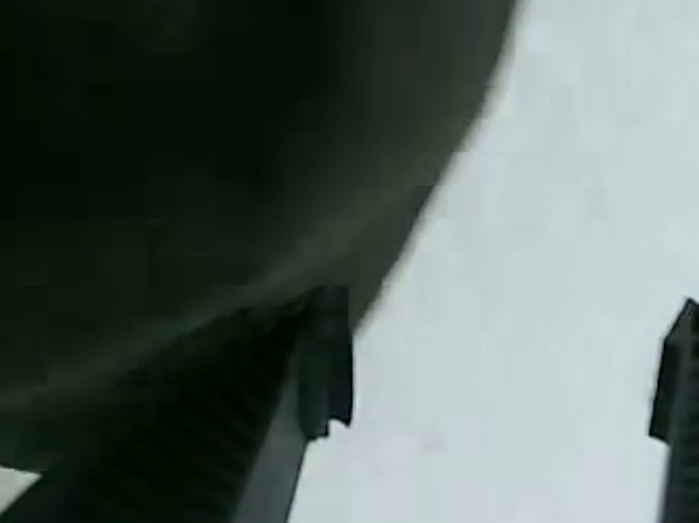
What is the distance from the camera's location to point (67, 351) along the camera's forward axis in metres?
0.16

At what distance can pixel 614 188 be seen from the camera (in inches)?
6.91

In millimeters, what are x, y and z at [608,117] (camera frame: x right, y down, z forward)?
(48, -27, 171)

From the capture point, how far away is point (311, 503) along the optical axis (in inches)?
7.60

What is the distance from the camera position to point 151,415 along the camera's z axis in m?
0.10

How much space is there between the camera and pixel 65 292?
6.39 inches

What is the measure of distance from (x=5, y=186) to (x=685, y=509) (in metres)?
0.12

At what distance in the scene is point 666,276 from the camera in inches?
7.12

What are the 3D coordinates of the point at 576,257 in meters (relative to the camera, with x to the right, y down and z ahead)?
(0.044, -0.001, 0.179)

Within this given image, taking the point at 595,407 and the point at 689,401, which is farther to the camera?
the point at 595,407

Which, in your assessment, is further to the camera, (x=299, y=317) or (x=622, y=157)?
(x=622, y=157)

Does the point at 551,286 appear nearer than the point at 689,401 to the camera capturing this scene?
No

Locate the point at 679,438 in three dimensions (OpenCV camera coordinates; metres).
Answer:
(0.035, 0.019, 0.099)

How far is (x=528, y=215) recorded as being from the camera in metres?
0.18

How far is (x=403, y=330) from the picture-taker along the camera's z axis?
0.600 feet

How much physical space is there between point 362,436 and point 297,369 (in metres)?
0.07

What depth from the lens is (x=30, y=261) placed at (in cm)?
16.3

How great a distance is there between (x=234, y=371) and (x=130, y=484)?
2.1 centimetres

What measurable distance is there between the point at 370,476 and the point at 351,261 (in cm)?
4.8

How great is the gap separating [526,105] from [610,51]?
0.02 meters
